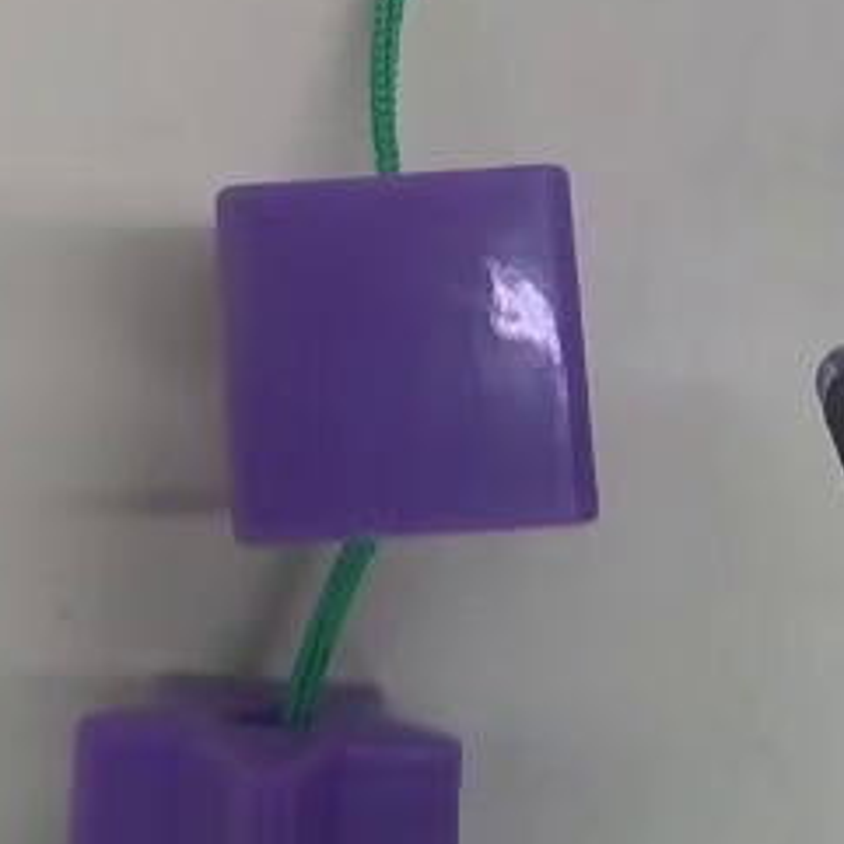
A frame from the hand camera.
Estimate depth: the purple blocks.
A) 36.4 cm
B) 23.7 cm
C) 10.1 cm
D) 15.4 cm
C)
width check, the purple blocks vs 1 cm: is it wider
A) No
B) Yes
B)
